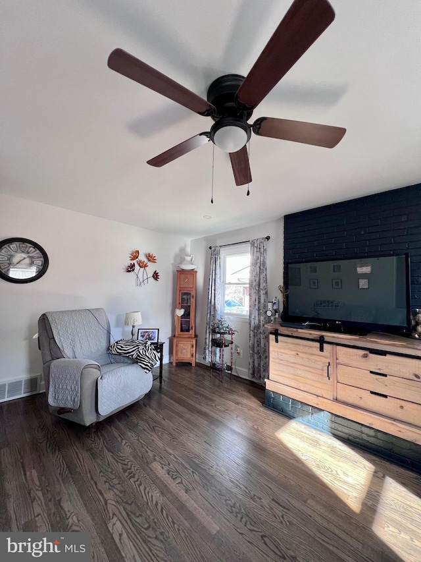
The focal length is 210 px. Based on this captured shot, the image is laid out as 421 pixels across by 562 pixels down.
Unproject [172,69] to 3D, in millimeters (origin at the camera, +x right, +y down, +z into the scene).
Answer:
(-194, -1065, 1069)

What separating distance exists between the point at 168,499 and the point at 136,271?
9.79 ft

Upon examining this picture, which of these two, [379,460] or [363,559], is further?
[379,460]

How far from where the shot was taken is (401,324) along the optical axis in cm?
200

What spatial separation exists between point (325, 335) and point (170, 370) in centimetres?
254

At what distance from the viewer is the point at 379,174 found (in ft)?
6.38

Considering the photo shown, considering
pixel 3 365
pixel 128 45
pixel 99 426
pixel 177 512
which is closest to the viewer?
pixel 128 45

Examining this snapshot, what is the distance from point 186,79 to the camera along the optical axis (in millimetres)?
1116

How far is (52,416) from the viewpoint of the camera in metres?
2.21

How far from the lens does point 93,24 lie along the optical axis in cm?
89

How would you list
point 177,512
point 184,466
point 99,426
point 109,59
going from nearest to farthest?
point 109,59, point 177,512, point 184,466, point 99,426

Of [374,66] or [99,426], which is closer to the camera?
[374,66]

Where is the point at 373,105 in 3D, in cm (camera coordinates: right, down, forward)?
(93, -100, 121)

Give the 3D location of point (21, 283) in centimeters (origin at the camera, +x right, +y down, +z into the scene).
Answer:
(-232, 3, 260)

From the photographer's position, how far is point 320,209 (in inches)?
107

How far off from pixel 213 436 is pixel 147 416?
0.74 m

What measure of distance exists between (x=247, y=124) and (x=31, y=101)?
1284mm

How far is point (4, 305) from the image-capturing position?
8.28 ft

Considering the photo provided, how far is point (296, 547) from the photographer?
112 centimetres

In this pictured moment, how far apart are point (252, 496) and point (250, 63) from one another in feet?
8.15

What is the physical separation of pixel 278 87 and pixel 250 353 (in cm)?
302

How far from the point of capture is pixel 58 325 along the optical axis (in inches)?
89.6

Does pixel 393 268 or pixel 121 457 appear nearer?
pixel 121 457
